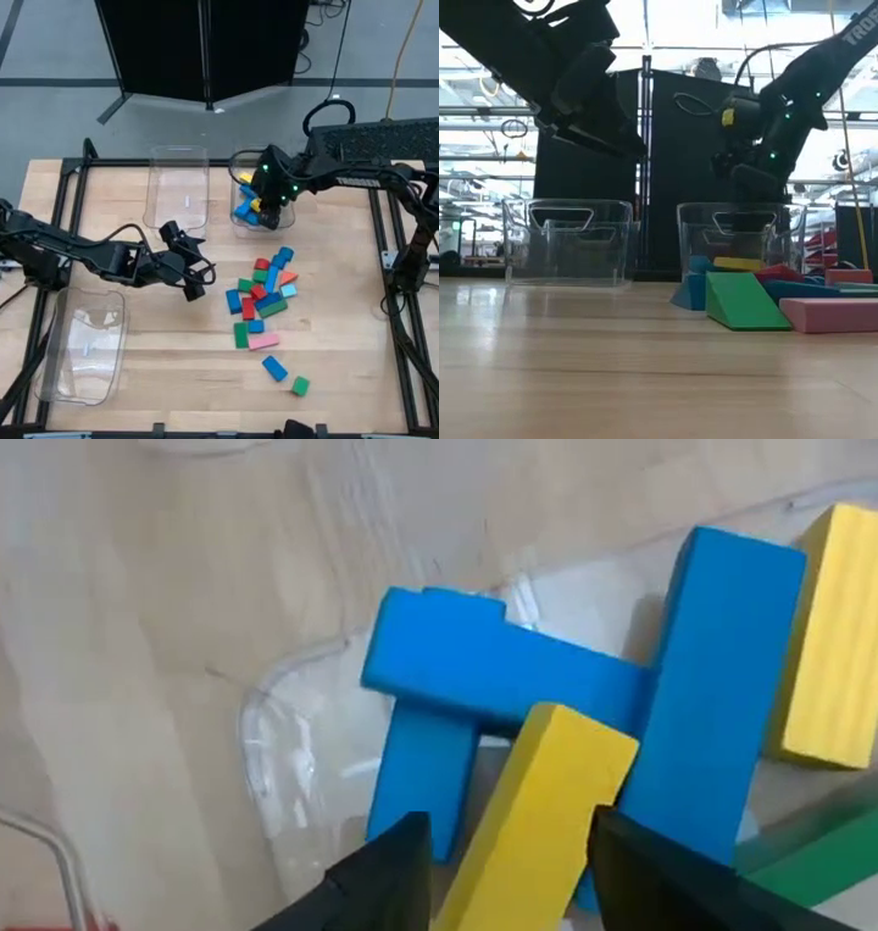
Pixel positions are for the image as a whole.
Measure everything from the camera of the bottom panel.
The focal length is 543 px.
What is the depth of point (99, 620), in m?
0.18
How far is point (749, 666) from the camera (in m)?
0.14
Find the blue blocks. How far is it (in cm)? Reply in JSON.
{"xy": [492, 672], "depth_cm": 13.8}
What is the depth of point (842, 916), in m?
0.16
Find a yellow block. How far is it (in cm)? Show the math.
Position in the image: (527, 854)
Opposite edges: (472, 841), (575, 887)
Apparent span = sqrt((575 - 472)^2 + (887 - 841)^2) = 113 px
Physical span: about 2.8 cm
Depth = focal length * physical span / apparent span = 543 * 2.8 / 113 = 13.5 cm
